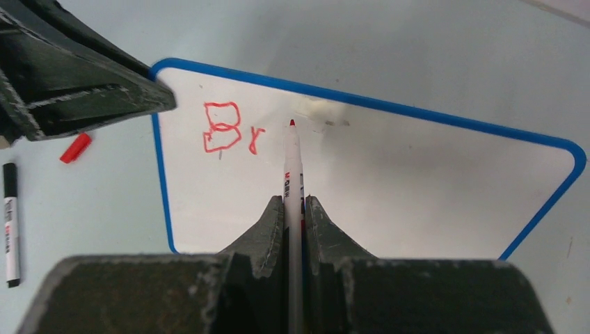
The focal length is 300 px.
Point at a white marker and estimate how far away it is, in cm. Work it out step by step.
Pixel: (11, 215)
Edge pixels: (9, 163), (13, 286)
Size in the image = √((13 − 9)² + (286 − 163)²) = 123 px
Physical size ≈ 14.1 cm
Distance from the camera = focal length × physical size ÷ size in the image = 300 × 14.1 ÷ 123 = 34.4 cm
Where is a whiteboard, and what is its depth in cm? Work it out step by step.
Pixel: (437, 184)
Edge pixels: (156, 151), (534, 226)
Size in the image = √((534 − 156)² + (226 − 151)²) = 385 px
Physical size ≈ 29.2 cm
Distance from the camera = focal length × physical size ÷ size in the image = 300 × 29.2 ÷ 385 = 22.8 cm
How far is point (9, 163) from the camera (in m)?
0.349
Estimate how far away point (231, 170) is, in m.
0.237
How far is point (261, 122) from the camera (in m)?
0.209
